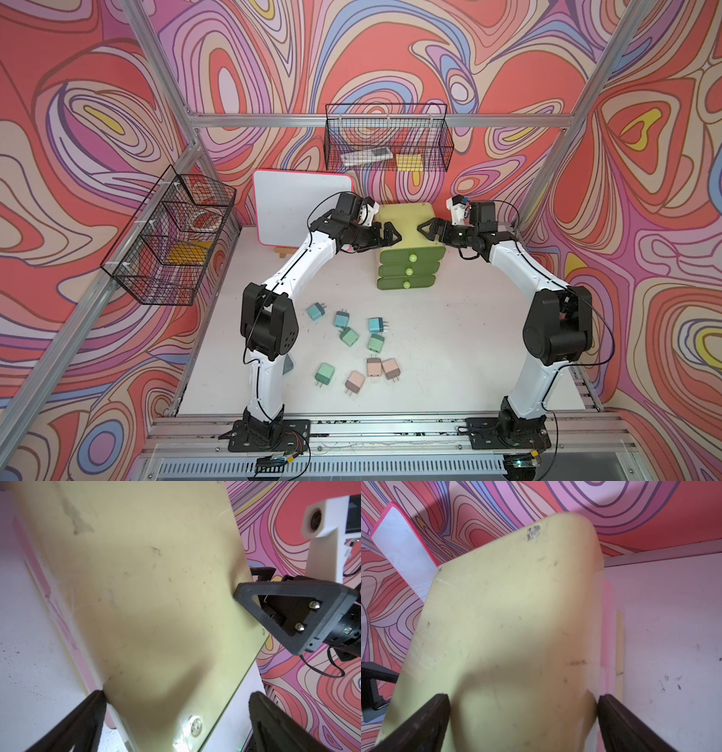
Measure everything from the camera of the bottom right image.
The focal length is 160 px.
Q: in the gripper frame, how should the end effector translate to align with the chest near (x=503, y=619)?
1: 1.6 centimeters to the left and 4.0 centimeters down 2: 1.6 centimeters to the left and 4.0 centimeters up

2: 1.6 centimeters to the left and 4.0 centimeters up

